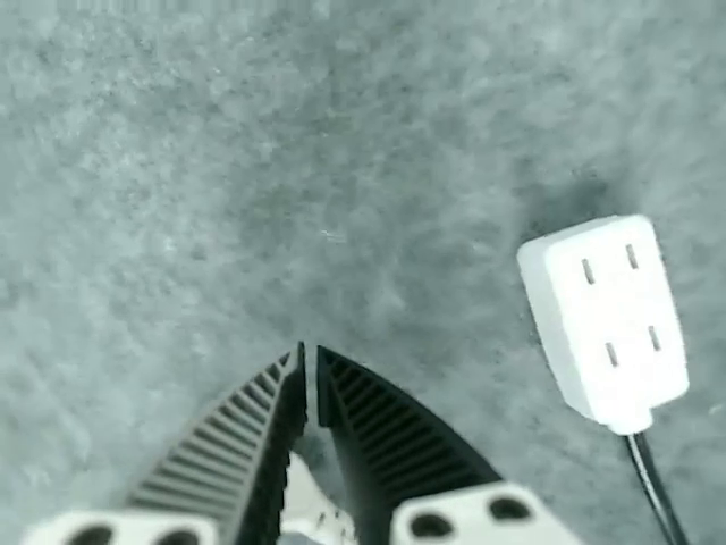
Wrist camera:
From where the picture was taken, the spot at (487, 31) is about 14.4 cm away.
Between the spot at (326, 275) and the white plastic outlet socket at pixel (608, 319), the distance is 7.5 cm.
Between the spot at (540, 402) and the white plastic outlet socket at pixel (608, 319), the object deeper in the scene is the spot at (540, 402).
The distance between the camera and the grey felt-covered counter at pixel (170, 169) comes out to 14.3 cm.
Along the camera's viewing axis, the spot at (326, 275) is 14.7 cm out.
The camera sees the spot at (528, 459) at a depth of 15.2 cm.
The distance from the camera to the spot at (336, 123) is 14.4 cm.
